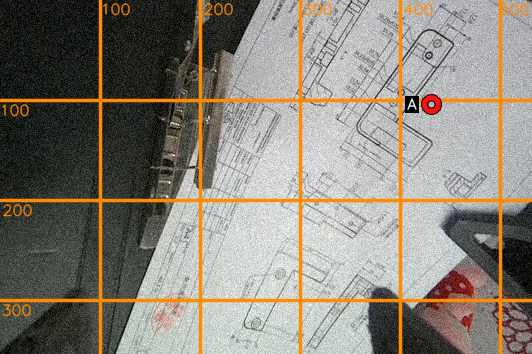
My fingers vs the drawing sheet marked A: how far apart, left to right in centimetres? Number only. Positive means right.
+12.8
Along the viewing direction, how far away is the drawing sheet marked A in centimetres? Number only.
18.8
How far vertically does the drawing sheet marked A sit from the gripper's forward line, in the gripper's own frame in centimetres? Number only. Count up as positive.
+2.1
